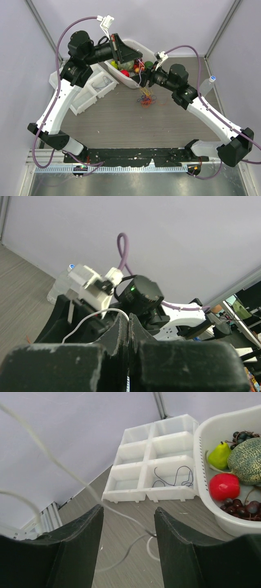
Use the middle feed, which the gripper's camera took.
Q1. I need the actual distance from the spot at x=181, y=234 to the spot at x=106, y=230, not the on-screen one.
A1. 310 mm or so.

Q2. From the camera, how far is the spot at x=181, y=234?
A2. That's 652 mm.

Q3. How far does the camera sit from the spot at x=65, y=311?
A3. Maybe 253 mm.

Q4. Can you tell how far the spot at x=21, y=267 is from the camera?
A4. Approximately 738 mm.

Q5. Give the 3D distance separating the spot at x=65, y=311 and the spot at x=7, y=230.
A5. Estimated: 764 mm.

